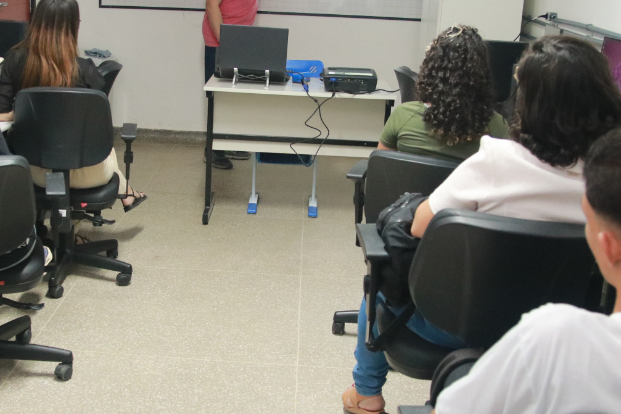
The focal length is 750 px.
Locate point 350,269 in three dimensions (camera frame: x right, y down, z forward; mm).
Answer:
(180, 283, 3482)

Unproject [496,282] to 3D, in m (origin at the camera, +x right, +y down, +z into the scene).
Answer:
(0.37, 0.15, 1.54)

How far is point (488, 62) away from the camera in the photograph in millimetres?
2376

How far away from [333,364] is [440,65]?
1.08 meters

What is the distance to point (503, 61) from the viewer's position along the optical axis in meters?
4.03

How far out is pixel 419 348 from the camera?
5.93 ft

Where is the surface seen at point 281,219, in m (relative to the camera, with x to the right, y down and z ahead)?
(-0.16, 0.07, 4.09)

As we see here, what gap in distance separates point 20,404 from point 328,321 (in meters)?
1.19

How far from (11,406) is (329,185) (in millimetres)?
2836

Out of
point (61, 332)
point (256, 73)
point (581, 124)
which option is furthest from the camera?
point (256, 73)

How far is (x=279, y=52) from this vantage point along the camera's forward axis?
390cm

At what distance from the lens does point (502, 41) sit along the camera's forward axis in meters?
4.04

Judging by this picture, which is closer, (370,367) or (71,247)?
(370,367)

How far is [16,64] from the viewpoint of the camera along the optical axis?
2.92 m

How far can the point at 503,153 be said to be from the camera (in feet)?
5.18

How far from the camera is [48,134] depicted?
110 inches

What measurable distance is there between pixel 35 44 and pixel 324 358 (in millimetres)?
1656

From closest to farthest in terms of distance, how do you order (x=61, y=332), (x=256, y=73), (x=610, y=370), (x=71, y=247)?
(x=610, y=370)
(x=61, y=332)
(x=71, y=247)
(x=256, y=73)

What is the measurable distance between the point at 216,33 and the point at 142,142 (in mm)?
1052

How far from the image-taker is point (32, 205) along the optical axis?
2.12 metres

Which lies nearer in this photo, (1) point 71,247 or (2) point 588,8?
(1) point 71,247

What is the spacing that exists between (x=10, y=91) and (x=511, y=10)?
10.2 ft

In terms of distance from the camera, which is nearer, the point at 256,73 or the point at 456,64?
the point at 456,64
